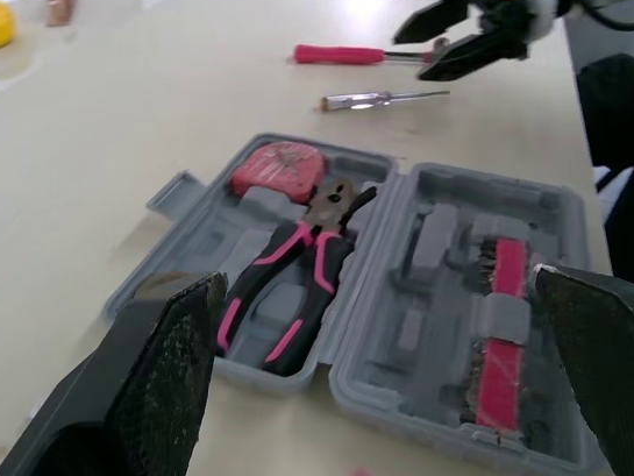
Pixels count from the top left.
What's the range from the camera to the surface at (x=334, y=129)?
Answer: 404 mm
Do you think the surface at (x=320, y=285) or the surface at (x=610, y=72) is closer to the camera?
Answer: the surface at (x=320, y=285)
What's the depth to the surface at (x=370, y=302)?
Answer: 236 mm
